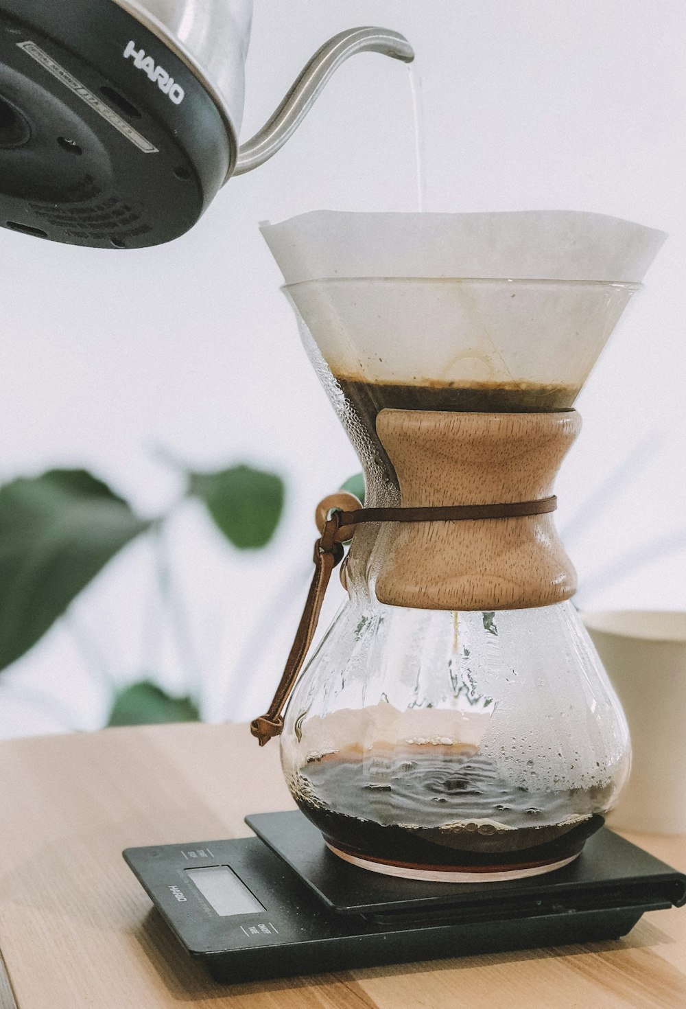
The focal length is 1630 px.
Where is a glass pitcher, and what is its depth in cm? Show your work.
Location: (455, 603)
Opposite edges: (455, 215), (455, 881)
Apparent size = 881 - 215 = 666 px
Real size ≈ 24.3 cm
Distance from the camera = focal length * real size / apparent size = 1630 * 24.3 / 666 = 59.5 cm
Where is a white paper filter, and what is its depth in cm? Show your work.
Location: (460, 293)
Opposite edges: (287, 290), (630, 293)
Apparent size = sqrt((630 - 287)^2 + (293 - 290)^2) = 343 px
Real size ≈ 12.2 cm
Distance from the camera = focal length * real size / apparent size = 1630 * 12.2 / 343 = 58.0 cm
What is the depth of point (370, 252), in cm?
57.8
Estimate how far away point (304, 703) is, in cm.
62.2
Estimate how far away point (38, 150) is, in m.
0.556
